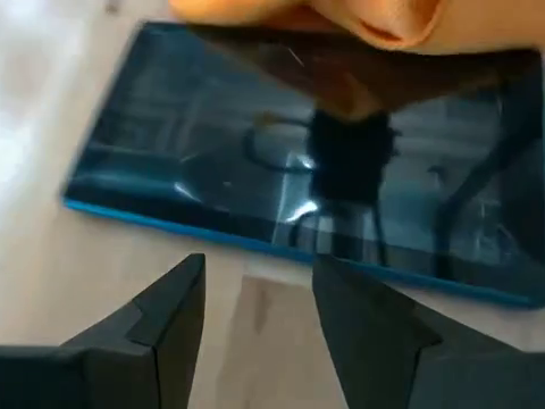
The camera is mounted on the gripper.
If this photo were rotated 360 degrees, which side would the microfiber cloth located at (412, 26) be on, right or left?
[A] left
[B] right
[B] right
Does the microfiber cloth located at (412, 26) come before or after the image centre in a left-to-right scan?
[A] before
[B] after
[B] after
